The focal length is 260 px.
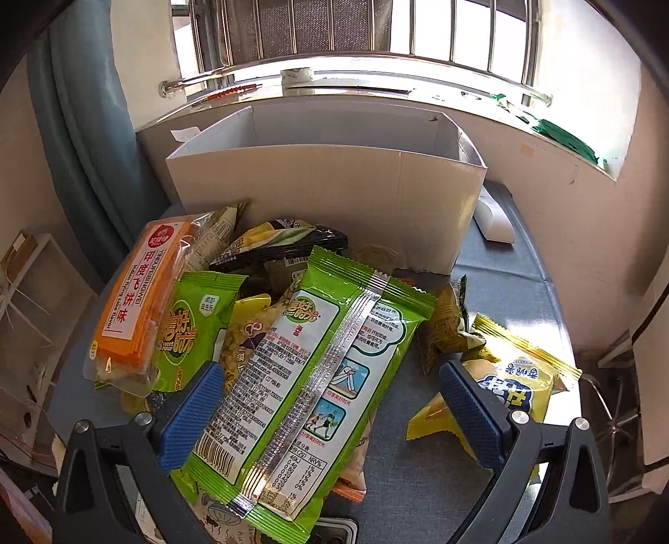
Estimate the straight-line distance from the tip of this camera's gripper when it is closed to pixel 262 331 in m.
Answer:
0.04

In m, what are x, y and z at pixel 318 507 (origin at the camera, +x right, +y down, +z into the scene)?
(-0.005, 0.100, 0.086)

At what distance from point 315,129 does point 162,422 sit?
1.276 feet

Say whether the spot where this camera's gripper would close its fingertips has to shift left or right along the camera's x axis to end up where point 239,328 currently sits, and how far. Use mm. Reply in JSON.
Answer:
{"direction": "left", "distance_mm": 57}

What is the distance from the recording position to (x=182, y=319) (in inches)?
5.56

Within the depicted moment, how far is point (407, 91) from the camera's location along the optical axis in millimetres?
382

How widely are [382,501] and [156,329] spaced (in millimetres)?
185

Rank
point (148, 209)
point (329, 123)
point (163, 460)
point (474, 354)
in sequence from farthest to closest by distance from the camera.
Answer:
1. point (148, 209)
2. point (329, 123)
3. point (474, 354)
4. point (163, 460)

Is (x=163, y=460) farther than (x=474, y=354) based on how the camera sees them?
No

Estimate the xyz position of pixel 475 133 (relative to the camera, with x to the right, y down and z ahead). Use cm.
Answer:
(25.3, -27.1, 33.4)

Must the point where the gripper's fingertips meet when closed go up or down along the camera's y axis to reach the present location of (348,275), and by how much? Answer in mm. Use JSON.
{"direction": "up", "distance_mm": 44}

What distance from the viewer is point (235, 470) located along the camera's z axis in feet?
0.30

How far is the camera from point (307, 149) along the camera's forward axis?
170 millimetres

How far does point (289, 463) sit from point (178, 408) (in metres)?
0.05

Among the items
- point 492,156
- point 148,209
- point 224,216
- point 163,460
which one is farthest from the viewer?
point 148,209

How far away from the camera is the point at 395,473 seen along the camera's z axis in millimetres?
137

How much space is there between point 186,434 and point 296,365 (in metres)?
0.06

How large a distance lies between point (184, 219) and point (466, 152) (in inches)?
10.37

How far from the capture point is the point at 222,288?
0.454 feet

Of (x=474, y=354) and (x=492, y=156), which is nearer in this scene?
(x=474, y=354)

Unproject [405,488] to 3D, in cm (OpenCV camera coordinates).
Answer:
(5.1, 13.3, 12.9)

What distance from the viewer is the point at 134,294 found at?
14.2 centimetres

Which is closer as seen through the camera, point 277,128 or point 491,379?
point 491,379

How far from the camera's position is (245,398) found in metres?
0.11

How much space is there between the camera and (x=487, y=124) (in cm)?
31.2

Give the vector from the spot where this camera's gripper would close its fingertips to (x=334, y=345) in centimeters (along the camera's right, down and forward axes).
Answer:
(0.1, -1.0, -1.0)

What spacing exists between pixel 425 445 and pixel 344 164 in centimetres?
21.1
